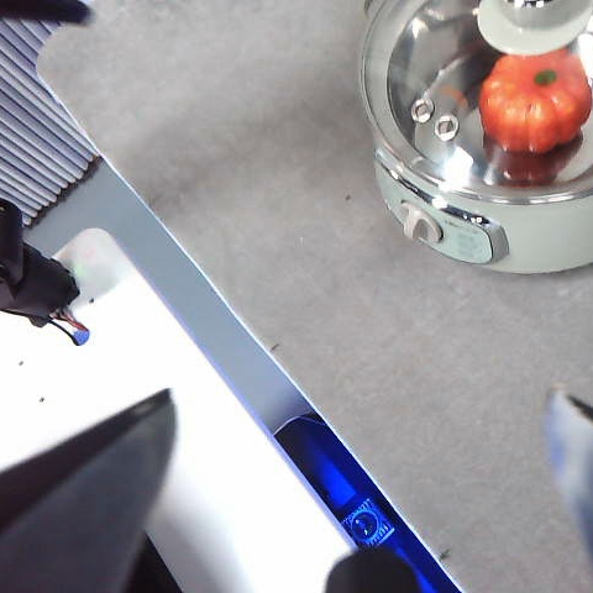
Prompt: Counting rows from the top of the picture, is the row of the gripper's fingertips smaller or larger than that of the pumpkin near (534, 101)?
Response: larger

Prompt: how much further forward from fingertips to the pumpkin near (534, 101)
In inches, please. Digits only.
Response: 12.0

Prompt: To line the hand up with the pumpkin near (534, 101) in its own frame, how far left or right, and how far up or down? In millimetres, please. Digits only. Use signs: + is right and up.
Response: 123, 56

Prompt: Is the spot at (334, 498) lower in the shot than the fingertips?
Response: yes

